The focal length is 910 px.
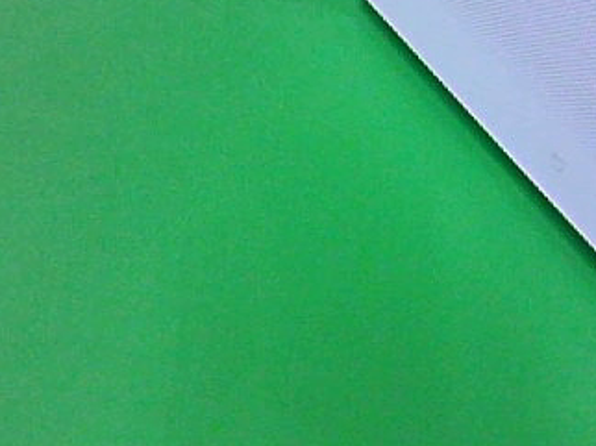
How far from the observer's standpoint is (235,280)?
1.390 feet

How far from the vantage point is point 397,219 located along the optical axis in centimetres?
44.5

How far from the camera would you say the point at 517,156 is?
17.88 inches

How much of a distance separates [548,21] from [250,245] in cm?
17.1

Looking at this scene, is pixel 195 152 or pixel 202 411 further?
pixel 195 152

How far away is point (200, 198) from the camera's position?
1.480 ft

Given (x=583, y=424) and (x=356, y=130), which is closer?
(x=583, y=424)

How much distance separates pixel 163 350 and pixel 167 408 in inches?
1.02

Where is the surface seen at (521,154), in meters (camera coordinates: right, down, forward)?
(0.111, -0.034, 0.450)

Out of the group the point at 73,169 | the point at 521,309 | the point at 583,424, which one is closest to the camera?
the point at 583,424

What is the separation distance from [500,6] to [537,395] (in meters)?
0.174

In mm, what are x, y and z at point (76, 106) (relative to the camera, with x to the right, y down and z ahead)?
(-117, -62, 487)

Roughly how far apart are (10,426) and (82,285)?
6.7 centimetres

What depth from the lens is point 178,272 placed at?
426mm

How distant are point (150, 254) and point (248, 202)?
53 mm

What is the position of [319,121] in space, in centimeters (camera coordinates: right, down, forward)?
(1.1, -5.4, 48.2)

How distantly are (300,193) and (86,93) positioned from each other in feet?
0.435

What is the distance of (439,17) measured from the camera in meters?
0.466

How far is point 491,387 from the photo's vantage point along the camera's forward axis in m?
0.394

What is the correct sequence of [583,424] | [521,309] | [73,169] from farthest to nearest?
[73,169] → [521,309] → [583,424]

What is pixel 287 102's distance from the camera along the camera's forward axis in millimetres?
490

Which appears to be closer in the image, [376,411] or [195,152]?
[376,411]

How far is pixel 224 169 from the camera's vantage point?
1.517 feet
